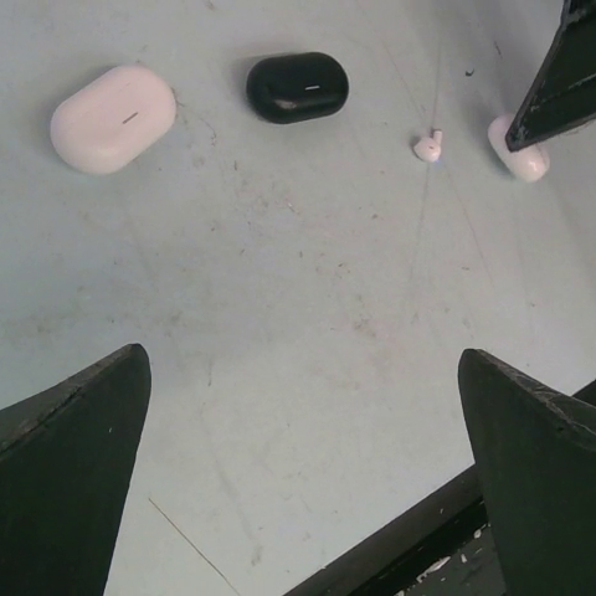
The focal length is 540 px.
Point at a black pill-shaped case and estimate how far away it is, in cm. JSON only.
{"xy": [296, 81], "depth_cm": 30.8}
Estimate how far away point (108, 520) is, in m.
0.12
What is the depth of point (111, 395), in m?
0.12
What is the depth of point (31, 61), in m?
0.27
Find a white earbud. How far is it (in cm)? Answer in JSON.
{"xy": [427, 148], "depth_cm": 35.6}
